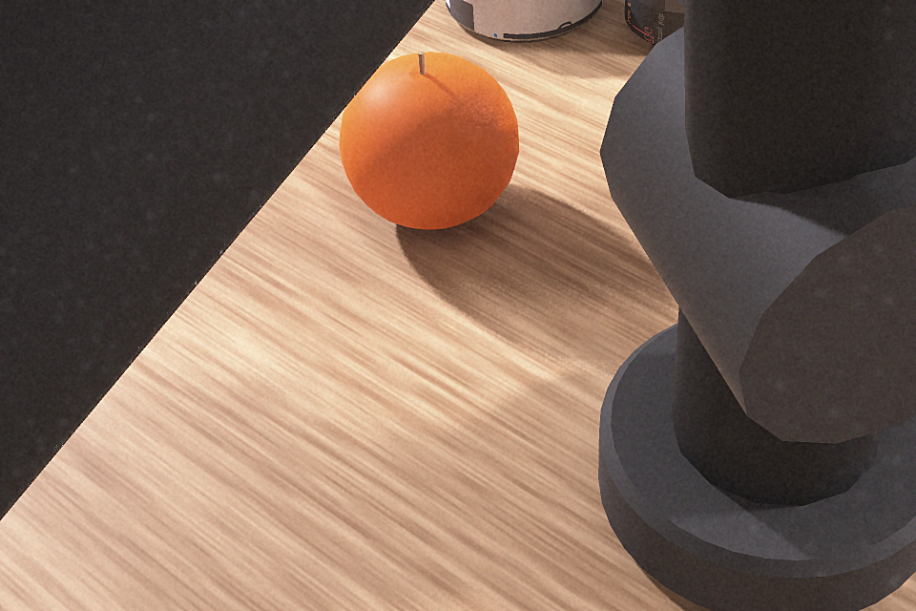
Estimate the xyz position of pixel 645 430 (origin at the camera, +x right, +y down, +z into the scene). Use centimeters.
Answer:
(6.5, 4.3, 48.2)

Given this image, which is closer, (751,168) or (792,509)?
(751,168)

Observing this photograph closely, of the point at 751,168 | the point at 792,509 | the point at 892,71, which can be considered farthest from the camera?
the point at 792,509

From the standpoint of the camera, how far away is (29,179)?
196 mm

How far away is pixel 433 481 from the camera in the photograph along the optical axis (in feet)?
1.691

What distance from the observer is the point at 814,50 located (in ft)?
1.076

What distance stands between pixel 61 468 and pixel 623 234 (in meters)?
0.254

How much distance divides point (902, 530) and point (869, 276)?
12.4cm

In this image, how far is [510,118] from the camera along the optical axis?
0.585 meters

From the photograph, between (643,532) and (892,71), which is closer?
(892,71)

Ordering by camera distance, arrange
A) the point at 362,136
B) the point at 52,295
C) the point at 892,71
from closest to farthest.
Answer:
1. the point at 52,295
2. the point at 892,71
3. the point at 362,136

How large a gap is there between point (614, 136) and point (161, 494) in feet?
0.728

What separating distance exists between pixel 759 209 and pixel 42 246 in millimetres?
218

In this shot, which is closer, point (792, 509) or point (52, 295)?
point (52, 295)

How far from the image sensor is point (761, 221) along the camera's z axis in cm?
36.4

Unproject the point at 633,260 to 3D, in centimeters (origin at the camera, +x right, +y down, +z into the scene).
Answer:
(7.5, -1.9, 59.3)

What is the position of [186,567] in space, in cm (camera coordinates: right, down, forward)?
(-9.7, 9.4, 49.5)

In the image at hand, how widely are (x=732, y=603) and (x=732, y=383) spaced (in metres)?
0.107

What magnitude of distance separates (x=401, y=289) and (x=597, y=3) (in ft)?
0.719

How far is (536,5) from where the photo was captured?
2.270 feet

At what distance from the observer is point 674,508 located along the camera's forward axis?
457 millimetres

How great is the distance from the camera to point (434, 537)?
1.632ft

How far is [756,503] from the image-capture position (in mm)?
457
